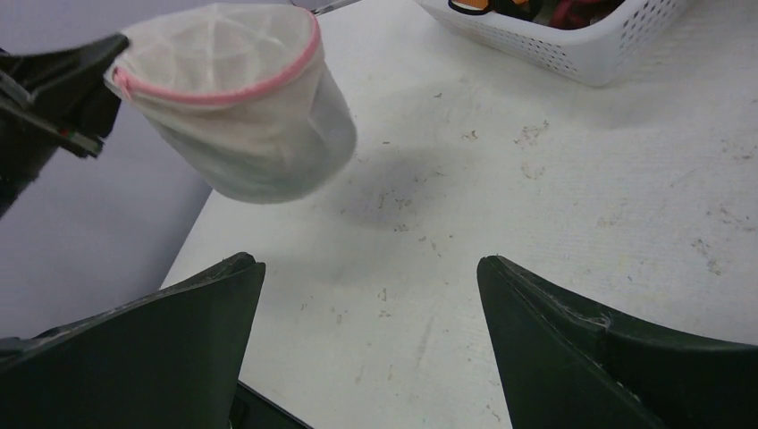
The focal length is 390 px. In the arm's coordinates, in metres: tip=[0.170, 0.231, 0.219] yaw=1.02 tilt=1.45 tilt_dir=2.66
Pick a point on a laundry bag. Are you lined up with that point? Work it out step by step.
Laundry bag: at (219, 71)
Where the gripper would land if lowered vertically: (525, 360)
Offset right in the picture ≈ -0.123 m
Offset up in the picture ≈ 0.179 m
Picture right, in the arm's axes = (cos(yaw), sin(yaw)) = (cos(1.02), sin(1.02)) = (0.523, 0.852)
Picture up, in the arm's axes = (-sin(yaw), cos(yaw)) = (-0.852, 0.523)
Move = offset right · picture right + offset up · picture up = -0.123 · (0.523, 0.852) + 0.179 · (-0.852, 0.523) = (-0.217, -0.011) m
Goal = tip + move = (0.170, 0.231) + (-0.217, -0.011) = (-0.047, 0.220) m
Distance to move = √((-0.217)² + (-0.011)²) = 0.217 m
Lined up (within 0.02 m)? 0.217 ≥ 0.02, so no
